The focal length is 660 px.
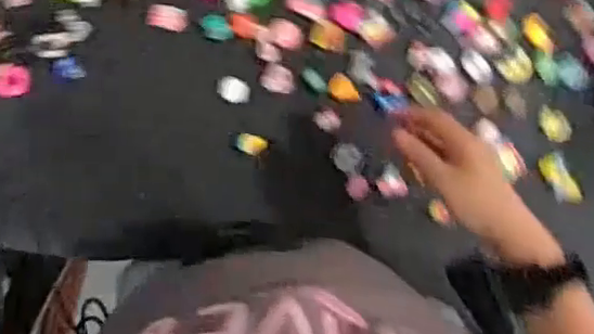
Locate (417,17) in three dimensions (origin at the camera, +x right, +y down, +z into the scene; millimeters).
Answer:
(121, -153, 671)

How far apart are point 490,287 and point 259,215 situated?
0.231 metres

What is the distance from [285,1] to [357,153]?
0.561ft

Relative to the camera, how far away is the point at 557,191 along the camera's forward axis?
714 millimetres

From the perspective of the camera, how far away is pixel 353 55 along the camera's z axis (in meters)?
0.673

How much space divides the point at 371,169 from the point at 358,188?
0.024 meters

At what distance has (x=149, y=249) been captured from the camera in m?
0.661

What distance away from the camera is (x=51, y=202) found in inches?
25.67

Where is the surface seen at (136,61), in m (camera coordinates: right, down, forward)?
(-0.162, -0.106, 0.640)

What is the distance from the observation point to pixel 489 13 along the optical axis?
678mm

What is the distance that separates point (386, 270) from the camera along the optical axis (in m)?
0.570

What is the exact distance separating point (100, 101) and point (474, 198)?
1.190 feet

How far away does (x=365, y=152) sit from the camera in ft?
2.253

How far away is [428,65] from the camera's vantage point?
68.1cm

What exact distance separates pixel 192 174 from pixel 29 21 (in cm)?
22.1

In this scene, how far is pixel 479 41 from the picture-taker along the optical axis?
0.682m

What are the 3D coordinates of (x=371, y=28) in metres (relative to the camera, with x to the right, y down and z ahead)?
(0.074, -0.142, 0.667)
